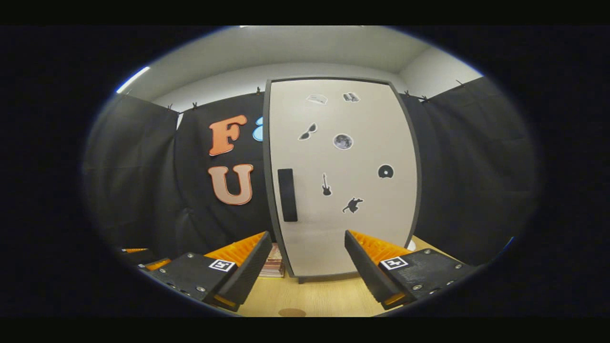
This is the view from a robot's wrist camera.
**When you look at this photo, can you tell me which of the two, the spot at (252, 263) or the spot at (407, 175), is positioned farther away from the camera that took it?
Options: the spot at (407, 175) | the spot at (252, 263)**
the spot at (407, 175)

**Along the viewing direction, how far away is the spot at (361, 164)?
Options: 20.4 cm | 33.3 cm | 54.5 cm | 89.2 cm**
33.3 cm

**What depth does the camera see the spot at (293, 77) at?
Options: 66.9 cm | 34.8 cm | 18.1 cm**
34.8 cm

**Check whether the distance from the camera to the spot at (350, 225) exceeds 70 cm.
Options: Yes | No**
No

